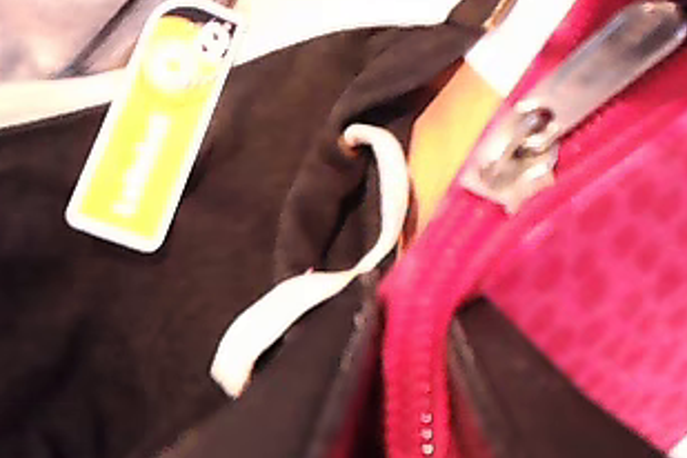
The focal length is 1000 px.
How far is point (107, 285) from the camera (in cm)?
37.8
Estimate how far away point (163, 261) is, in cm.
37.6
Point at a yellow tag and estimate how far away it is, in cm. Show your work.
Position in the image: (152, 132)
Edges: (110, 239), (202, 1)
Size in the image = sqrt((202 - 110)^2 + (239 - 1)^2) = 255 px
Real size ≈ 10.1 cm
Depth = focal length * real size / size in the image = 1000 * 10.1 / 255 = 39.6 cm
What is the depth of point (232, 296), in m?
0.361
